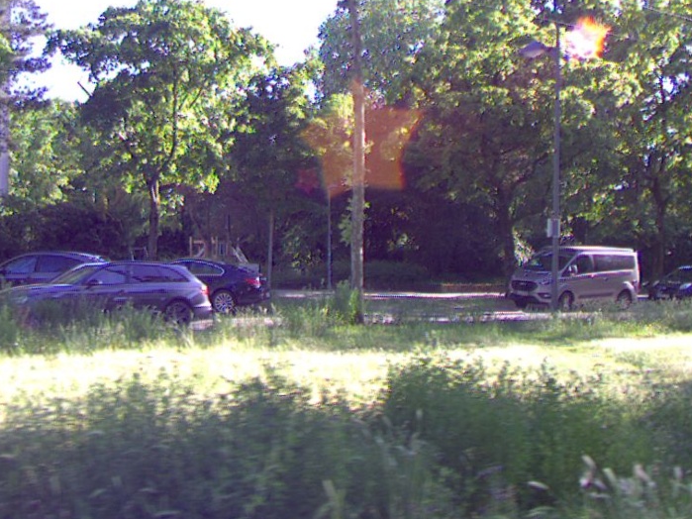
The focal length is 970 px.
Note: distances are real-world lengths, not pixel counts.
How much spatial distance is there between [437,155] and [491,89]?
241 inches

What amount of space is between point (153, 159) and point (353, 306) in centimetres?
1383

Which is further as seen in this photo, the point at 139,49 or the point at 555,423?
the point at 139,49

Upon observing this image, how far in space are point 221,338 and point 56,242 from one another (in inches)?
916

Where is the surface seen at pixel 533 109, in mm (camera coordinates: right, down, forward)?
(6127, -4894, 34630)

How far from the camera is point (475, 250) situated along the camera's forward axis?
5370 centimetres

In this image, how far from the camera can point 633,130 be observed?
43.6m

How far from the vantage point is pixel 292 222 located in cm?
6080

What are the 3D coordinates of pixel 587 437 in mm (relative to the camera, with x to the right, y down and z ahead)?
(1357, 987, 6025)

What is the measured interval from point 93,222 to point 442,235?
63.4 ft

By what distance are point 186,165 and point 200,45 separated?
8072 mm

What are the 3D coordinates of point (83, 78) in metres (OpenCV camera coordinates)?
(-7.92, -5.28, 28.58)

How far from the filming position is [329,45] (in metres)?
78.9

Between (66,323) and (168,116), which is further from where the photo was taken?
(168,116)

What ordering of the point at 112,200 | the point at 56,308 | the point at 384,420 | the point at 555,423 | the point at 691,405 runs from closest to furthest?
the point at 555,423 → the point at 384,420 → the point at 691,405 → the point at 56,308 → the point at 112,200

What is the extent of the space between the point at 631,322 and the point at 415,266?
88.0 feet

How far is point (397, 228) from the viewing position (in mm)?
48854

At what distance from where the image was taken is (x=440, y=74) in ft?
113

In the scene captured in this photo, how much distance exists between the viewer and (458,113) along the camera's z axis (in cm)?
3453

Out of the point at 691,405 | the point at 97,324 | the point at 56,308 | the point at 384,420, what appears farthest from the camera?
the point at 56,308

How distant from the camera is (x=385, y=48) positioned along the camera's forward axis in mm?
75139

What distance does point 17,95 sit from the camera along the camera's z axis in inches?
1309
